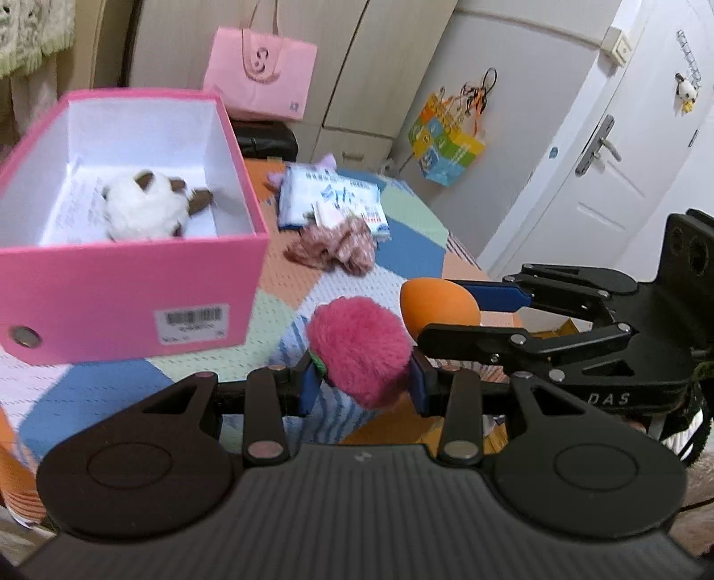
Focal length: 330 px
Which of these two is further from the camera: the point at [436, 151], the pink paper bag at [261, 76]?

point at [436, 151]

How far would I have to move to get from the fluffy pink pompom at [359, 353] to the table at [415, 223] in a straight line in inches? A rough figure will do. Just the number.

16

How far into the scene is the open pink box at [134, 285], counting from the camera in inches? A rough figure will do. Just the number.

6

